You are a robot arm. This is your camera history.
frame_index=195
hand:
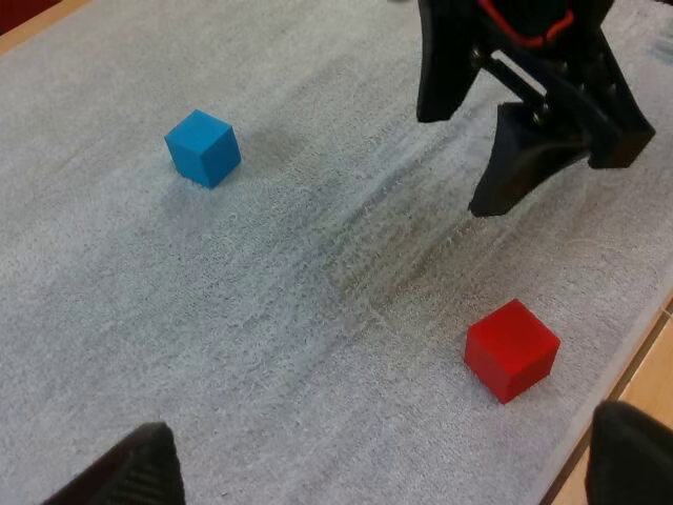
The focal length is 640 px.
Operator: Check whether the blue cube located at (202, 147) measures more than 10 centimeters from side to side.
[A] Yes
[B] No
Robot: [B]
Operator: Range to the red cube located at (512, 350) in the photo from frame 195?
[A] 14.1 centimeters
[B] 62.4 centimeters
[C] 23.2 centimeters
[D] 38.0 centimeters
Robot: [D]
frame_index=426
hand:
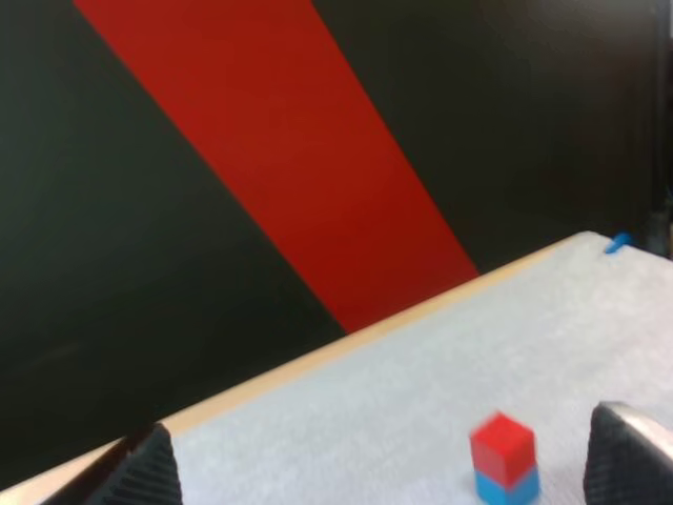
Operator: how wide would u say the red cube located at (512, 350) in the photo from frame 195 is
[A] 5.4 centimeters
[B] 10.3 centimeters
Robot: [A]
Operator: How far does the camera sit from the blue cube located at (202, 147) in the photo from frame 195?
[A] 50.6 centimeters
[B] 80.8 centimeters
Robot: [A]
